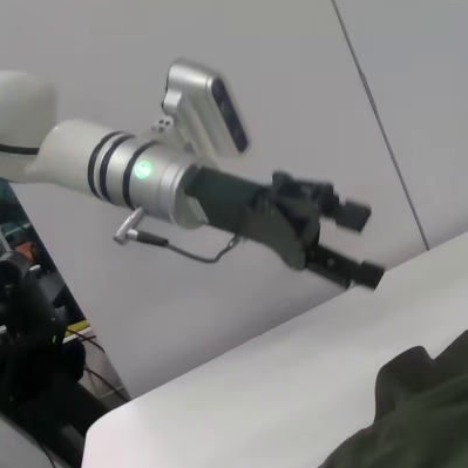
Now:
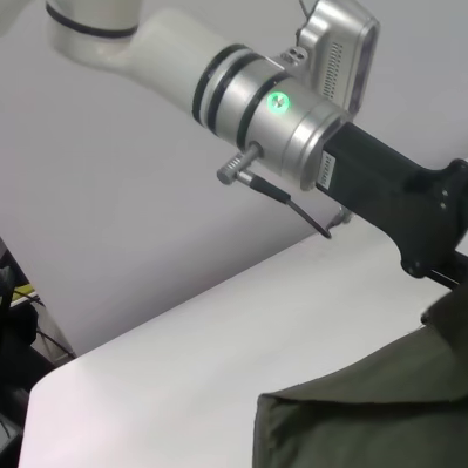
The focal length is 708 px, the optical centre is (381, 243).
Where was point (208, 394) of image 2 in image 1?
[258, 442]
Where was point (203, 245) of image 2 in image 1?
[254, 292]
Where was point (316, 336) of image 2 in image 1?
[363, 386]
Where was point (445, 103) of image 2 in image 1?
out of view
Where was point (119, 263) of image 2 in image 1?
[173, 308]
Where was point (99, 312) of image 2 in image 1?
[152, 355]
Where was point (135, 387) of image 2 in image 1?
[187, 432]
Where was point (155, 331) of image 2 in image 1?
[206, 376]
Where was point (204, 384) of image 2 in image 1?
[254, 431]
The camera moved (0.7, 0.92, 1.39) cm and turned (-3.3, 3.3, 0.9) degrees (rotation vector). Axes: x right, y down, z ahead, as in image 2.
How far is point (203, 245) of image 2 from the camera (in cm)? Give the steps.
In image 1: (254, 292)
Lens distortion: small
Corrected for the turn = (254, 292) rotated by (3.3, -3.3, -0.9) degrees = (212, 254)
Parallax in x = 212 − 203 = 9 px, too small to triangulate
Estimated depth ≈ 81.5 cm
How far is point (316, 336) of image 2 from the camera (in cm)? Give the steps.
In image 1: (363, 386)
Lens distortion: small
Corrected for the turn = (363, 386) rotated by (3.3, -3.3, -0.9) degrees = (324, 345)
Parallax in y = 345 − 336 = 9 px, too small to triangulate
Estimated depth ≈ 58.9 cm
